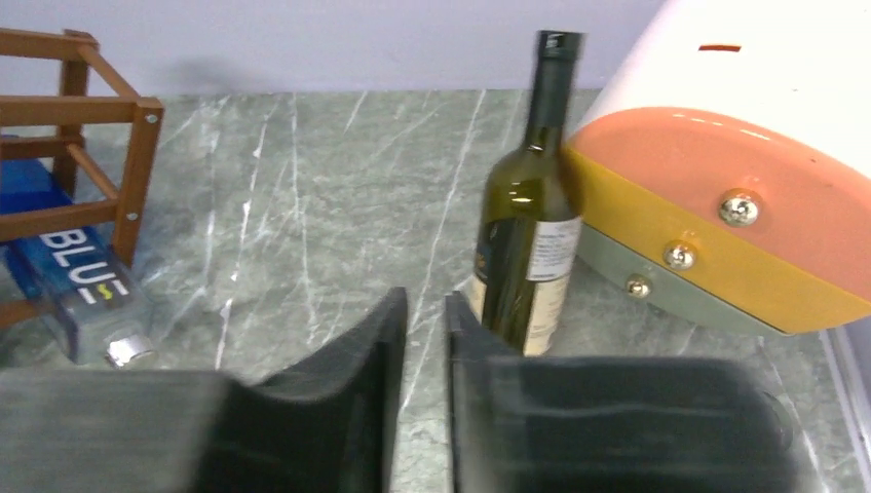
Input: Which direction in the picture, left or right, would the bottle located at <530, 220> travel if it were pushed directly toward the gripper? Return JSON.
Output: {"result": "left"}
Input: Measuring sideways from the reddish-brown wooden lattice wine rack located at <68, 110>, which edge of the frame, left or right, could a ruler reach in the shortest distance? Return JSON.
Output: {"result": "left"}
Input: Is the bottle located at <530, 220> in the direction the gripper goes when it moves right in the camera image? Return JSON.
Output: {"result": "yes"}
